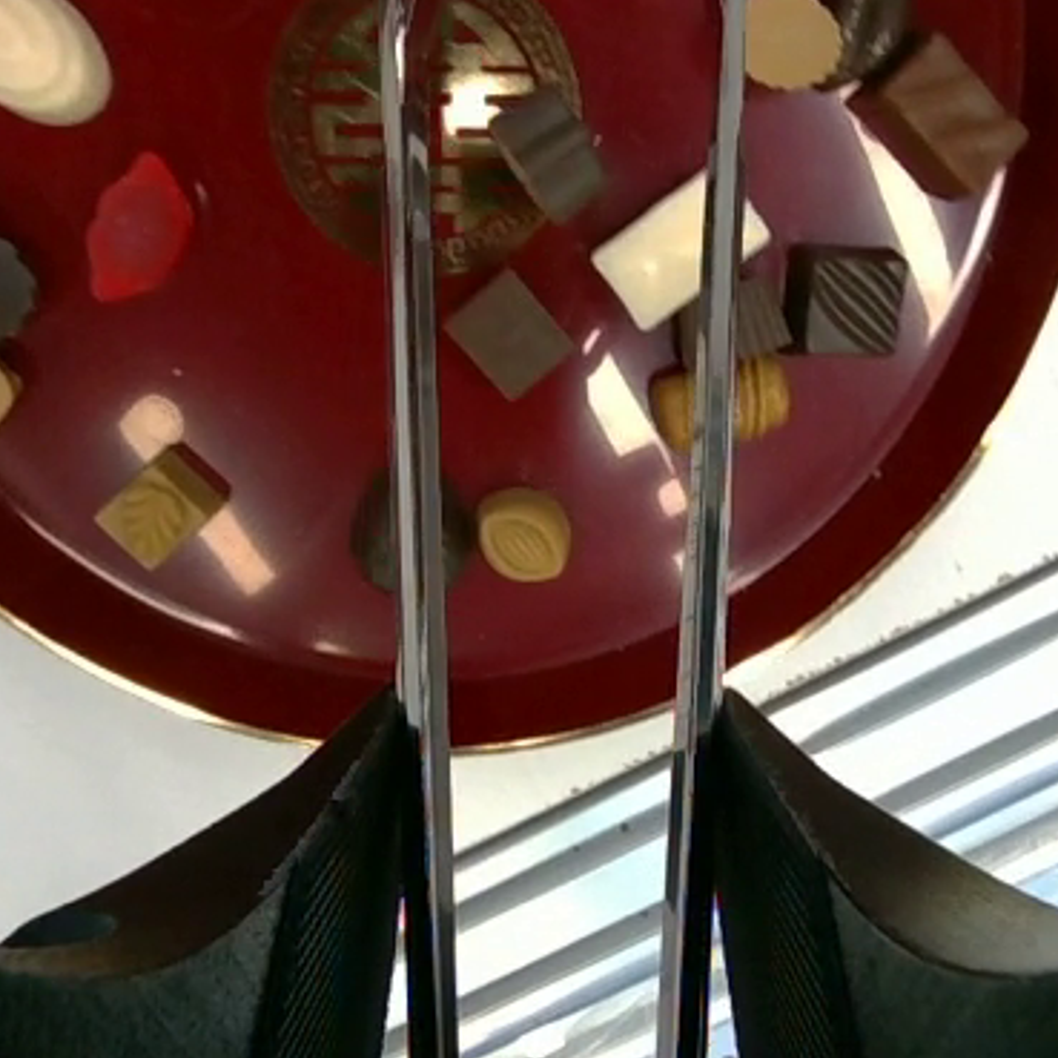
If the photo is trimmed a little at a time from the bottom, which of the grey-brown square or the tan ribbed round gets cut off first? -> the tan ribbed round
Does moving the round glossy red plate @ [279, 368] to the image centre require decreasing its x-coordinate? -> no
